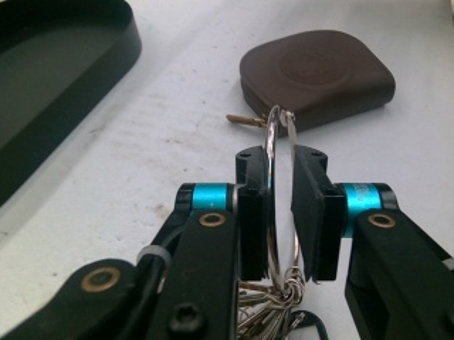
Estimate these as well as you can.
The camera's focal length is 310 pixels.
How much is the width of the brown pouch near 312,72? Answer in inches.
4.2 inches
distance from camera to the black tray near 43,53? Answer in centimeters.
29.6 centimeters
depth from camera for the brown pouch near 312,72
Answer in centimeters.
22.6 centimeters
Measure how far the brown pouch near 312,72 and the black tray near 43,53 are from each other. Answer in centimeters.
26.0 centimeters
